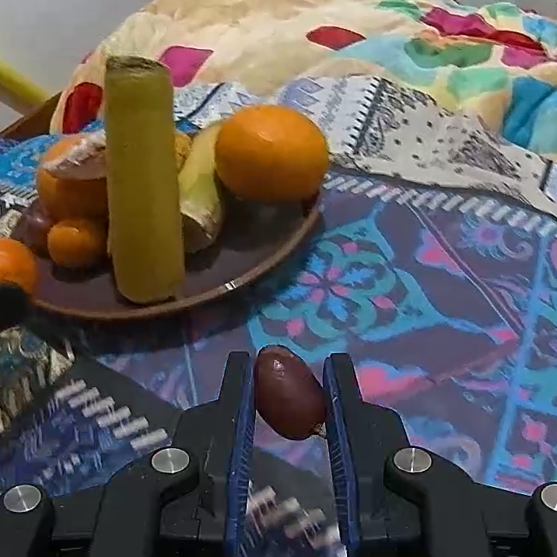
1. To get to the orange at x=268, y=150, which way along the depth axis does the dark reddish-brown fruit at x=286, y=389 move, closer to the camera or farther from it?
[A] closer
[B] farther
[B] farther
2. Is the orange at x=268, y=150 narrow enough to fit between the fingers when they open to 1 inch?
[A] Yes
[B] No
[B] No
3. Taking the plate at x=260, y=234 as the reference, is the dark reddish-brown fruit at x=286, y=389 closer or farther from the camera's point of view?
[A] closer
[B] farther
[A] closer
